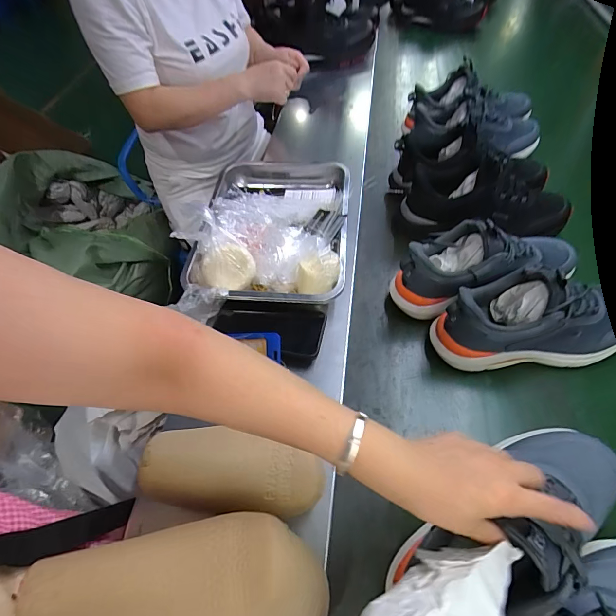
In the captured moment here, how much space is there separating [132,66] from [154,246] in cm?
59.0

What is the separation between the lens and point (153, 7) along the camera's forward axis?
865mm

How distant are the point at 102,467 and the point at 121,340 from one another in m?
0.64

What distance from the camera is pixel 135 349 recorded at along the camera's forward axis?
23.5 cm

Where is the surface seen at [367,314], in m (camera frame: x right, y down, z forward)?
(0.098, 0.011, 0.599)

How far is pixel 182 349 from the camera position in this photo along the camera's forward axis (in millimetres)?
252

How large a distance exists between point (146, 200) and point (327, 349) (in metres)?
0.86

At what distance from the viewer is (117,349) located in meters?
0.23

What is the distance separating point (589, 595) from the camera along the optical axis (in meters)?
0.33

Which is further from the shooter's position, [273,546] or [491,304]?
[491,304]

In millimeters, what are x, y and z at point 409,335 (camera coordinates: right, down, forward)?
(163, 44, 575)

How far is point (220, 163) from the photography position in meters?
0.90

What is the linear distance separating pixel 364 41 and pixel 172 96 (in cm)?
63.5

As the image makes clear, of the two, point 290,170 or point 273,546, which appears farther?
point 290,170

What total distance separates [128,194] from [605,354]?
59.30 inches

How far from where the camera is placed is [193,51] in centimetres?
76.8

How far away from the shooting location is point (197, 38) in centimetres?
81.5

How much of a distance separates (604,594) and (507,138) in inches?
29.28

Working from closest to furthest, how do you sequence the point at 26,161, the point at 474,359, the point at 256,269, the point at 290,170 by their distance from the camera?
the point at 474,359, the point at 256,269, the point at 290,170, the point at 26,161

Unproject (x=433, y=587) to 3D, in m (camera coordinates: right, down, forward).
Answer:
(0.092, 0.206, 0.265)

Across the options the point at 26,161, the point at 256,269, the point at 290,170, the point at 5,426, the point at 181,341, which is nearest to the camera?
the point at 181,341

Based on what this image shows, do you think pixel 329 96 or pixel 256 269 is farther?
pixel 329 96

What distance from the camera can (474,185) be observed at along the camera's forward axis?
0.60 m
